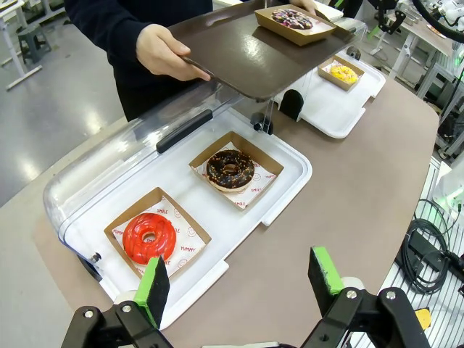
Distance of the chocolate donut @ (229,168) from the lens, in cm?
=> 50 cm
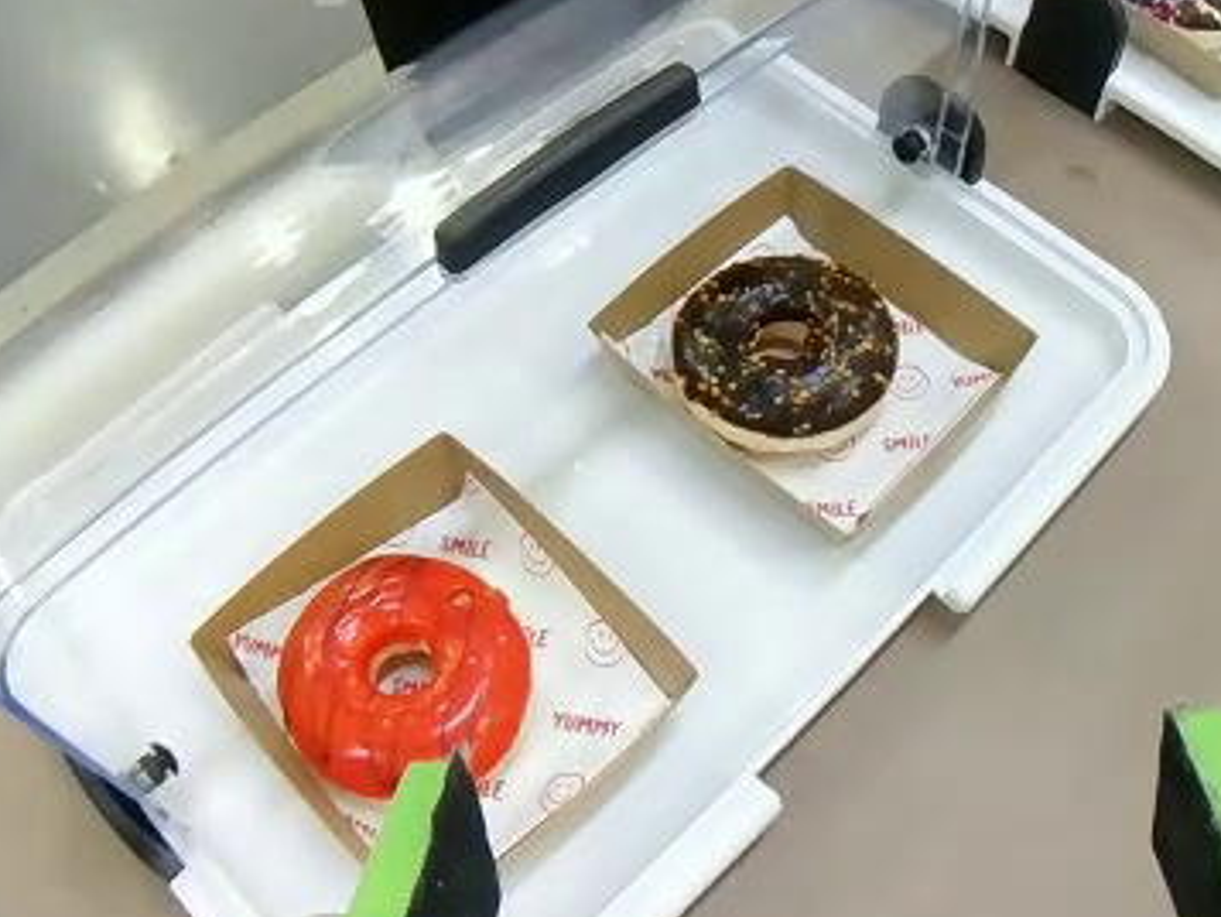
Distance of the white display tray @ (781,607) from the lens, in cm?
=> 47 cm
